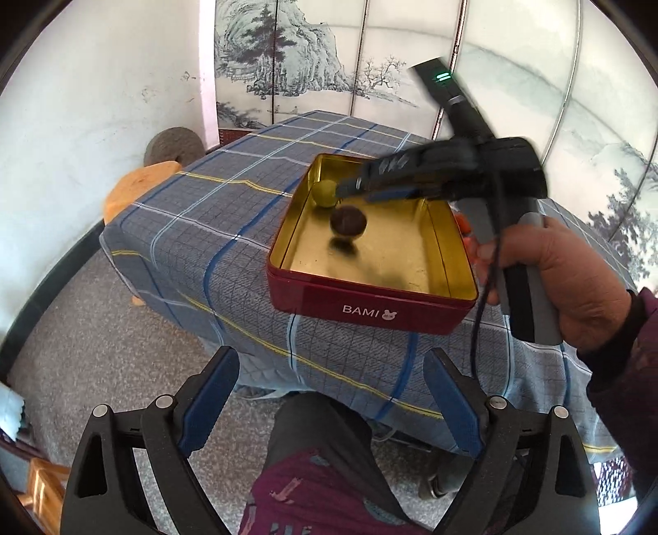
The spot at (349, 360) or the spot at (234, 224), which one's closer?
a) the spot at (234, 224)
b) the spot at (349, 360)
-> b
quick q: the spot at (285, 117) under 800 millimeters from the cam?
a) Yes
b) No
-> b
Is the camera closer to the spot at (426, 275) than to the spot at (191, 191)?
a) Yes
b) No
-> a
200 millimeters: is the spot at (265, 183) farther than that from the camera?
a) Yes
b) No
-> a
